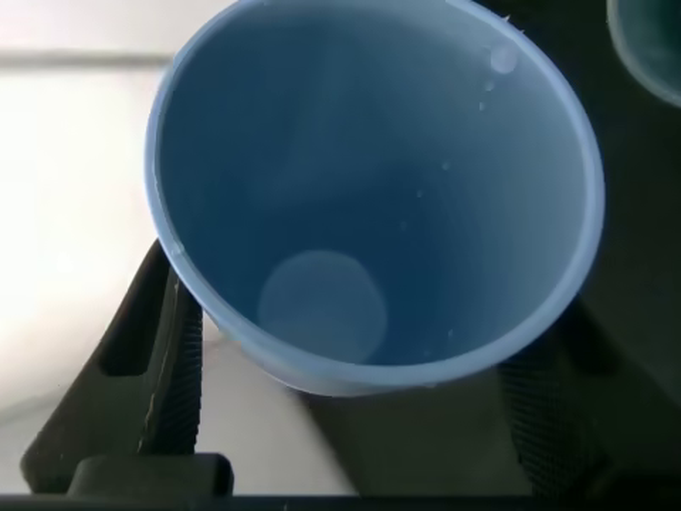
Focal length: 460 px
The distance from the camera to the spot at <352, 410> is 495mm.
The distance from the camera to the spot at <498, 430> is 334mm.
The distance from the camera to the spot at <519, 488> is 330mm.
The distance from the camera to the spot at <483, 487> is 359mm.
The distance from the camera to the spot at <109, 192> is 354mm.
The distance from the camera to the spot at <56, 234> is 355mm.
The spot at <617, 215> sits 232mm from the camera.
